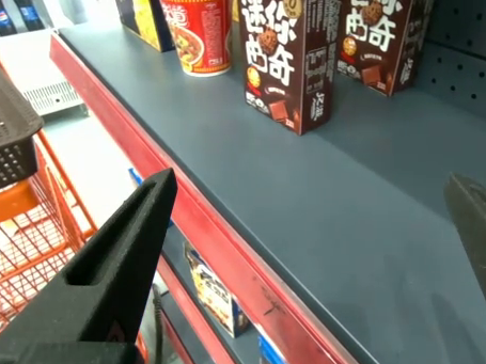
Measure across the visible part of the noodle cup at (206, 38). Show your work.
Real size ≈ 6.5 cm
Edges: (173, 38), (230, 38)
Size in pixels = 230 − 173 = 57 px
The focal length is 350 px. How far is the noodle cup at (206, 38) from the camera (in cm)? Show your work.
Distance from the camera = focal length × real size / size in pixels = 350 × 6.5 / 57 = 39.9 cm
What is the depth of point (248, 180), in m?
0.301
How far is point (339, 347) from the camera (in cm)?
20.3
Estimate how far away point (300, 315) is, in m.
0.217
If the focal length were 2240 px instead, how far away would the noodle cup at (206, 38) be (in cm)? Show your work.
Distance from the camera = focal length × real size / size in pixels = 2240 × 6.5 / 57 = 255.4 cm
